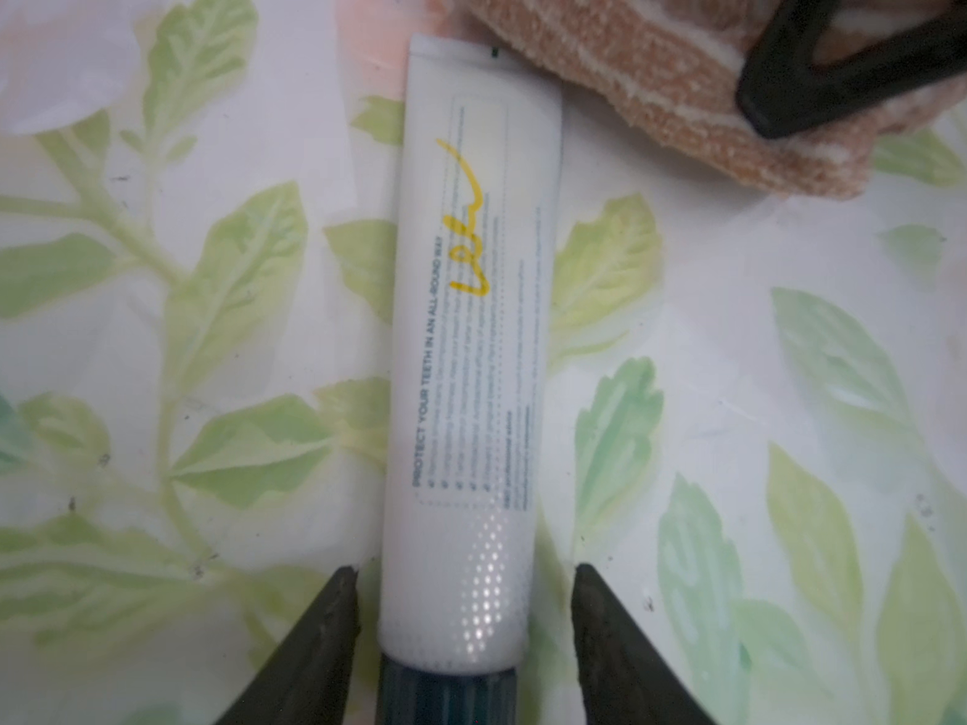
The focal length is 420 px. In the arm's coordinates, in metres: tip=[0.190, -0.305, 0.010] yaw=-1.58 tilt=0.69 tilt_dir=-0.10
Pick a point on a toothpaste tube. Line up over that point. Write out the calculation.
Toothpaste tube: at (472, 352)
Where the gripper would land: (473, 594)
Offset right in the picture ≈ -0.001 m
Offset up in the picture ≈ 0.051 m
Picture right, in the arm's axes = (cos(yaw), sin(yaw)) = (cos(-1.58), sin(-1.58)) = (-0.009, -1.000)
Picture up, in the arm's axes = (-sin(yaw), cos(yaw)) = (1.000, -0.009)
Move = offset right · picture right + offset up · picture up = -0.001 · (-0.009, -1.000) + 0.051 · (1.000, -0.009) = (0.051, 0.001) m
Goal = tip + move = (0.190, -0.305) + (0.051, 0.001) = (0.241, -0.304) m
Length of the move = √(0.051² + 0.001²) = 0.051 m
Lined up already (within 0.02 m)? 0.051 ≥ 0.02, so no
